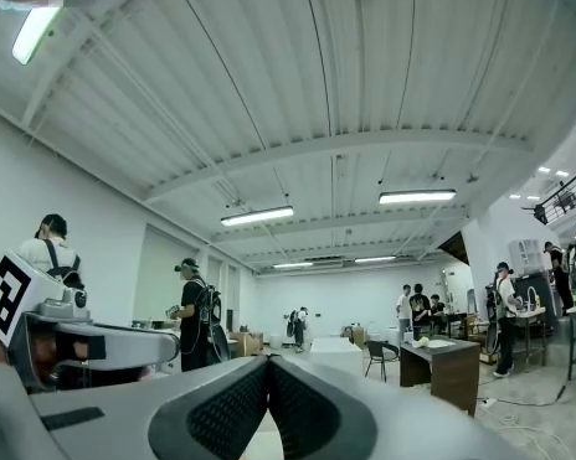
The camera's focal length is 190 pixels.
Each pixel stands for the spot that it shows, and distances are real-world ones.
(1) Tell me the distance between pixel (x=278, y=149) and pixel (x=257, y=92).
Solution: 0.66 m
(2) Tell me the distance between pixel (x=165, y=137) and pixel (x=119, y=226).
Solution: 1.45 m
(3) Tell me the distance between pixel (x=325, y=175) and pixel (x=303, y=309).
Solution: 3.59 m
(4) Is pixel (x=303, y=342) or pixel (x=165, y=137) the nearer one?
Solution: pixel (x=165, y=137)
(5) How far back from the lens is pixel (x=325, y=175)?
Solution: 2.54 m
